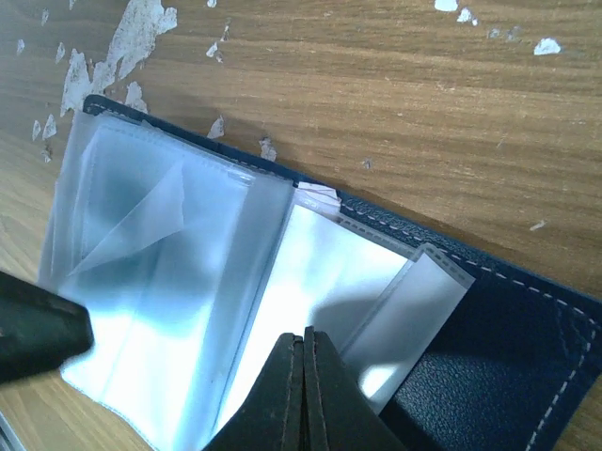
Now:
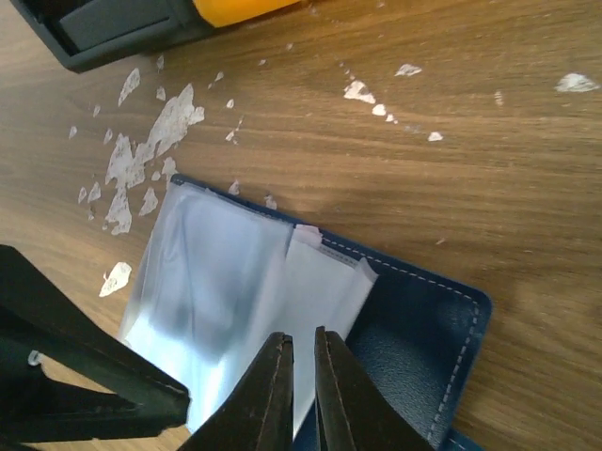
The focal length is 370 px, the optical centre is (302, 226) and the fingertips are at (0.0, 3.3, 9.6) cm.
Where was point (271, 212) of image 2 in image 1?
[258, 162]
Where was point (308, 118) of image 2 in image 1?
[326, 20]
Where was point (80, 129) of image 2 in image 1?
[28, 43]
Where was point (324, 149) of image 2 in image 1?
[349, 70]
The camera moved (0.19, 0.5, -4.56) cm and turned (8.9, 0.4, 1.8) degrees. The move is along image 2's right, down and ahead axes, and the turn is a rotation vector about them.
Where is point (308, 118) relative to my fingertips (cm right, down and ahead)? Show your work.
Match in image 1: (326, 20)
Lens distortion: small
With the camera's turn undone = (326, 20) rotated by (-8.9, -0.4, -1.8) degrees = (317, 89)
Shift in y = 89 - 118 = -29 px
Pixels from centre = 89 - 226 = -137 px
Depth = (focal length * move down - pixels from centre * move ahead) / shift = (370 * 0.5 - (-137) * (-4.56)) / (-29) = (185 - 624.72) / (-29) = -439.72 / (-29) = 15.2 cm
Right of the camera = (x - centre x) * depth / focal length = (308 - 302) * 15.2 / 370 = 0.2 cm
Down from the camera = (y - centre y) * depth / focal length = (118 - 226) * 15.2 / 370 = -4.4 cm
Offset = (right, down, depth) - fingertips = (0.2, -4.4, 15.2) - (0.0, 3.3, 9.6) = (0.2, -7.7, 5.6) cm
Would the fingertips close on that exact spot? no
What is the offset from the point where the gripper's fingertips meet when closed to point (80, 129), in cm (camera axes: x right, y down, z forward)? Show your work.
Match in image 1: (28, 43)
Lens distortion: small
With the camera's turn undone = (28, 43) rotated by (-8.9, -0.4, -1.8) degrees = (36, 117)
Shift in x = 36 - 80 = -44 px
Pixels from centre = 36 - 302 = -266 px
Depth = (focal length * move right - pixels from centre * move ahead) / shift = (370 * 0.19 - (-266) * (-4.56)) / (-44) = (70.3 - 1212.96) / (-44) = -1142.66 / (-44) = 26.0 cm
Right of the camera ~ -15.9 cm
Down from the camera ~ -7.0 cm
Offset = (right, down, depth) - fingertips = (-15.9, -7.0, 26.0) - (0.0, 3.3, 9.6) = (-15.9, -10.3, 16.4) cm
Would the fingertips close on that exact spot? no
